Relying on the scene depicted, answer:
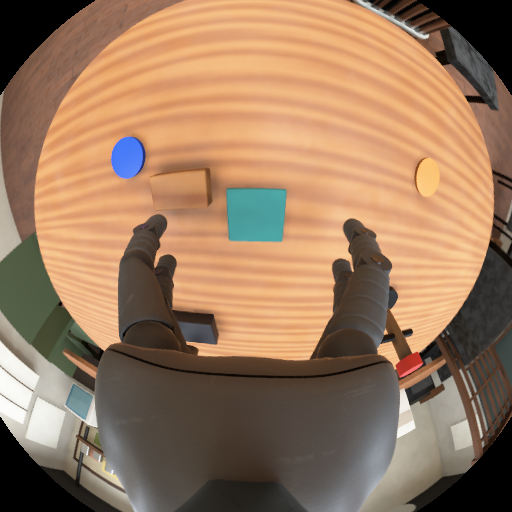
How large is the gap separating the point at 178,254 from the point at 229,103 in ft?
0.545

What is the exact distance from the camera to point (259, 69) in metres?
0.095

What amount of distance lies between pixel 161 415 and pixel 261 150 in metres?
0.168

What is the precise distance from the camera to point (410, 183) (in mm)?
141

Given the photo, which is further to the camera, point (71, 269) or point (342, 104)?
point (71, 269)

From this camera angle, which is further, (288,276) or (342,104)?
(288,276)

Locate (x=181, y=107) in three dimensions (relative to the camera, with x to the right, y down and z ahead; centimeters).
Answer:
(-6.5, -13.0, 11.3)

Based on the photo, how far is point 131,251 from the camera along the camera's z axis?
75 millimetres

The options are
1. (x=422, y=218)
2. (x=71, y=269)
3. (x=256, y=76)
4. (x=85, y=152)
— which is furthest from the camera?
(x=71, y=269)

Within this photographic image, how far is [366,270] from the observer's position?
67mm

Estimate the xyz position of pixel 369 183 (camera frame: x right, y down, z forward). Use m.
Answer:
(0.113, -0.072, 0.148)

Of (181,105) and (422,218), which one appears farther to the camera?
(422,218)

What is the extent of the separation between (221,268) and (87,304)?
36.5 cm

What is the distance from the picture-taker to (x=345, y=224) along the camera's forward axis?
12.1cm

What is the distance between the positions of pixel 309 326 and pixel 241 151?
0.865 ft

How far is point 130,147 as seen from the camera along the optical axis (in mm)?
124

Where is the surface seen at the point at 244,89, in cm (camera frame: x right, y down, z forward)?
(-1.0, -13.8, 10.6)

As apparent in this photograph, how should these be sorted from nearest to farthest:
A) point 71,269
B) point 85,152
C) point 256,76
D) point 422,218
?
point 256,76
point 85,152
point 422,218
point 71,269

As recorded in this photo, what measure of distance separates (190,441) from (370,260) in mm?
89

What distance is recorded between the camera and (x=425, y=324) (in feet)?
1.018

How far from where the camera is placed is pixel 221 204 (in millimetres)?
166

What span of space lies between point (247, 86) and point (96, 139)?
0.170m

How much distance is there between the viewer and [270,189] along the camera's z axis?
154 mm
